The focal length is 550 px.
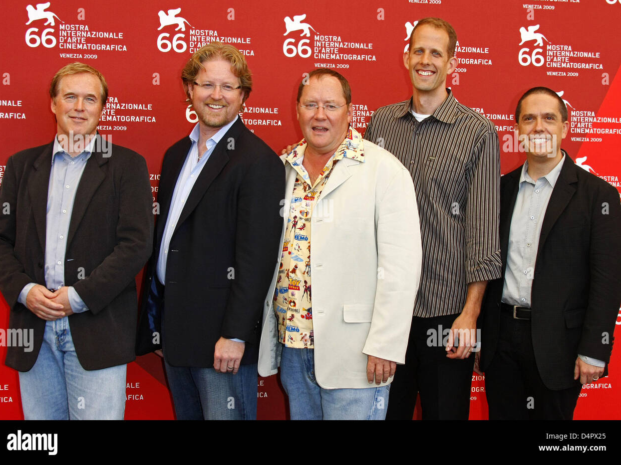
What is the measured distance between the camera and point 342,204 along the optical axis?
87.5 inches

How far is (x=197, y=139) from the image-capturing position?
96.4 inches

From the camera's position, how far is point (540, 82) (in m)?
3.48

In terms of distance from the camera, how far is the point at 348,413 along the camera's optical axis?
2.23 m

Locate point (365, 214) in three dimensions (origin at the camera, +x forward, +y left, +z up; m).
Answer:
(2.23, -0.22, 0.07)

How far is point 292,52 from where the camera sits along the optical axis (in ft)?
10.7

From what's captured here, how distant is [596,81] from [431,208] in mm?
1806

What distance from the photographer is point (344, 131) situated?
2339 mm

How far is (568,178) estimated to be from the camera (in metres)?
2.49

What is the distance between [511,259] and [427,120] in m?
0.76

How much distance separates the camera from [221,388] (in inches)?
89.6

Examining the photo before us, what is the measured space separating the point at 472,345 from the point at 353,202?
90 centimetres

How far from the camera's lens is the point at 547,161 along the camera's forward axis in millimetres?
2545

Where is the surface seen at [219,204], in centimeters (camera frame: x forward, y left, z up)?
(224, 37, 11)

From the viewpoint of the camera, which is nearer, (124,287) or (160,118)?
(124,287)

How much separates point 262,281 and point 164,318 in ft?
1.47

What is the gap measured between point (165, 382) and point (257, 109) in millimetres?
1719

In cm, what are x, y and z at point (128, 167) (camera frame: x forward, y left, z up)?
(238, 79, 28)

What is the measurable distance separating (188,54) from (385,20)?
1192mm

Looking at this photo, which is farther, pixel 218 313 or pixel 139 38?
pixel 139 38

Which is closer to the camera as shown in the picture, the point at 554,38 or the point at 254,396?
the point at 254,396
